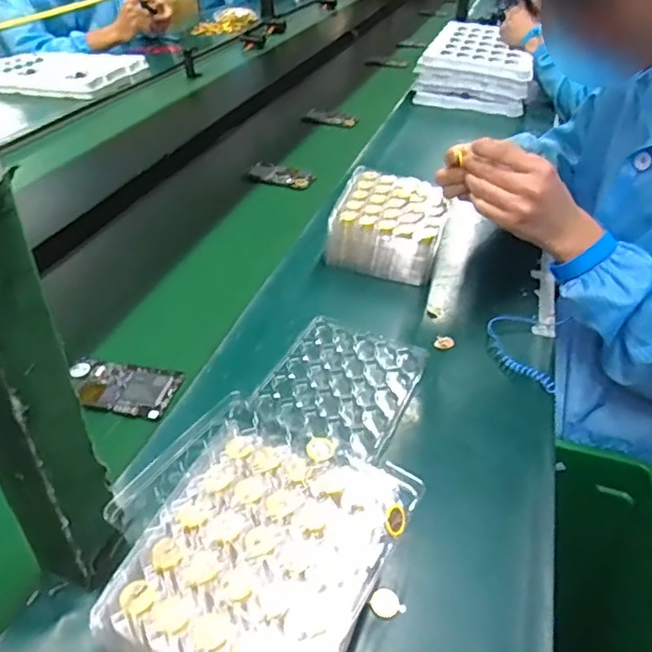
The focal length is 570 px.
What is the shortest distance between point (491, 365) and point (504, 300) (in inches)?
5.09

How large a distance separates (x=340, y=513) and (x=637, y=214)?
1.717 feet

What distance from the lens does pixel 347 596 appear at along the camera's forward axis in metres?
0.36

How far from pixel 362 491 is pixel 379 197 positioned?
1.564 feet

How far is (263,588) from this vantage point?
36.0 cm

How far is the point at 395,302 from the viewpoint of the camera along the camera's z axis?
73.2 centimetres

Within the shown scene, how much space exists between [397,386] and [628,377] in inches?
10.47

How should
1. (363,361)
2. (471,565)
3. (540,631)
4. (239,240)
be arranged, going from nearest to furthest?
1. (540,631)
2. (471,565)
3. (363,361)
4. (239,240)

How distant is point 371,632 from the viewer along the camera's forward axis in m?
0.41

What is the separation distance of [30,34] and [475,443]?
181.5cm

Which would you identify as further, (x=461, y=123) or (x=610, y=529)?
(x=461, y=123)

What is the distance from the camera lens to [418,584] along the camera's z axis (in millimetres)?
439

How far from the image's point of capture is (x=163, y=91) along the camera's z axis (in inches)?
60.87

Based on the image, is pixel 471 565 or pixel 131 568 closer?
pixel 131 568

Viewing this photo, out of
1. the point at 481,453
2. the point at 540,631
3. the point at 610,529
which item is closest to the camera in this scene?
the point at 540,631

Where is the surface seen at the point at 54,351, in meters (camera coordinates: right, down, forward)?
(-0.149, 0.014, 0.316)

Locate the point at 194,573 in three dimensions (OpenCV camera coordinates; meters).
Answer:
(-0.083, 0.156, 0.363)

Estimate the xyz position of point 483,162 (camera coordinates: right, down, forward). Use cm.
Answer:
(16.3, -16.9, 59.4)

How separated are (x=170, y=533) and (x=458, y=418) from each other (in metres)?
0.31

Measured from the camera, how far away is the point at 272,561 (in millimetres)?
373

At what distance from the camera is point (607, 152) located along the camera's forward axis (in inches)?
29.71

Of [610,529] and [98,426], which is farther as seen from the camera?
[610,529]

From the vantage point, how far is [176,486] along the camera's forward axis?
40.2 cm
